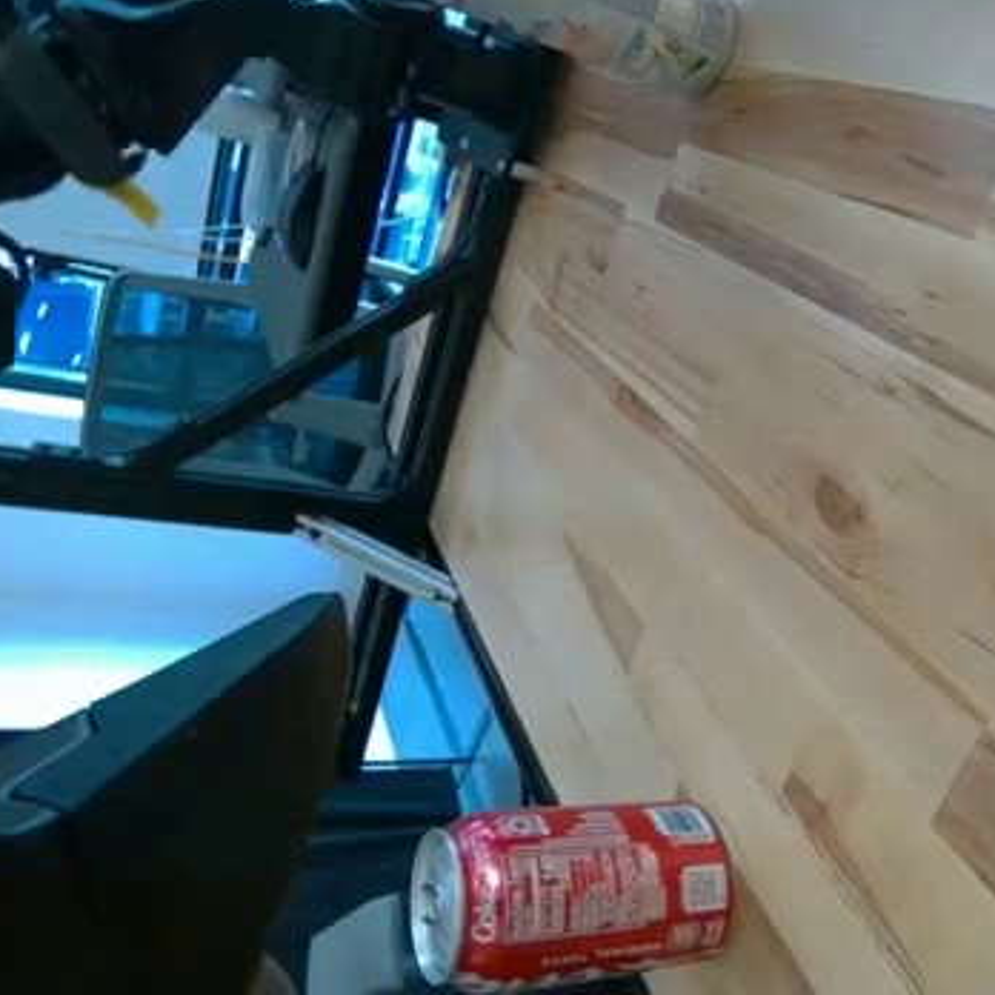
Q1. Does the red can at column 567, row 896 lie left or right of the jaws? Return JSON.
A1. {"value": "left"}

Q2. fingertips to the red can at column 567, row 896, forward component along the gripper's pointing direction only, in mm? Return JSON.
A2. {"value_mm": 174}

